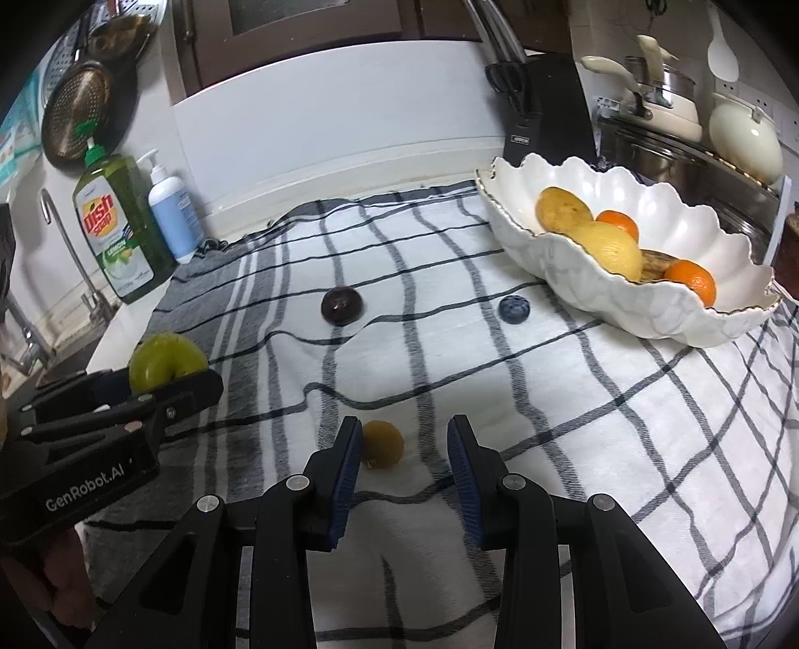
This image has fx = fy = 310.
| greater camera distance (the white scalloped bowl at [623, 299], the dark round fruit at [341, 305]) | the dark round fruit |
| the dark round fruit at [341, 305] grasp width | 3.1 cm |
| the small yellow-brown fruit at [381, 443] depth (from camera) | 13.2 cm |
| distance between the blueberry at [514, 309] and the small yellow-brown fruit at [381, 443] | 11.8 cm |
